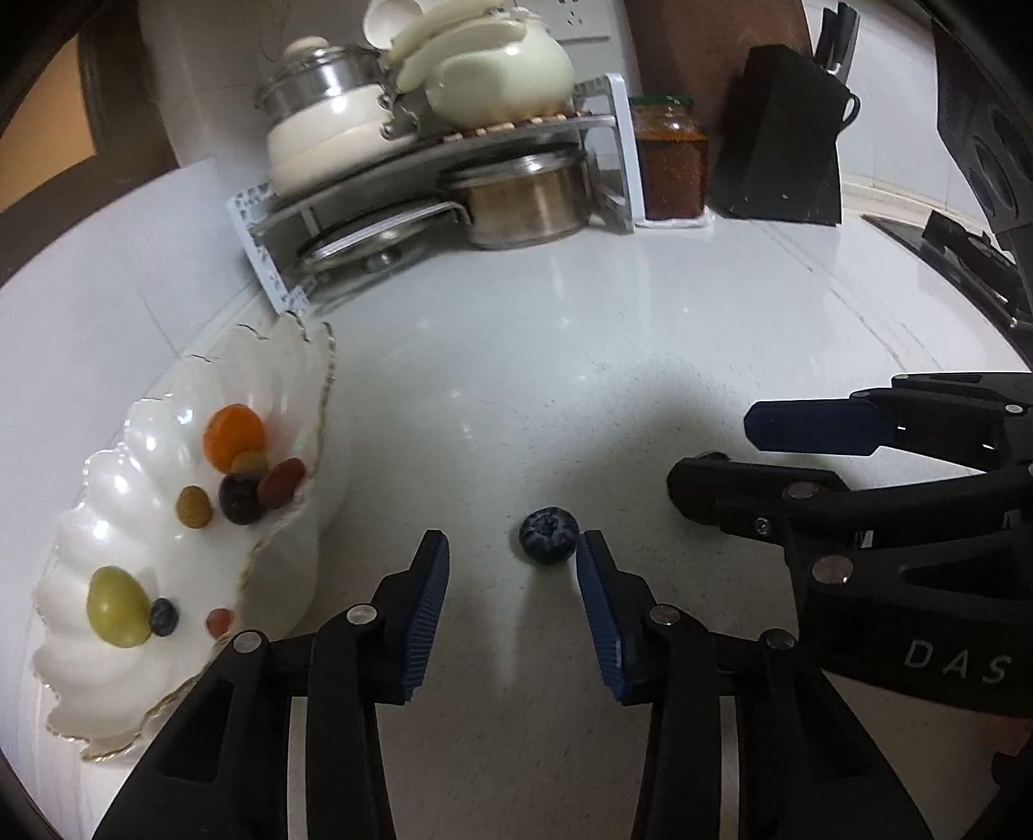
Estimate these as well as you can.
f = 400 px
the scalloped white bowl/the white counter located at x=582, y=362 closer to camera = the scalloped white bowl
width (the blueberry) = 0.02 m
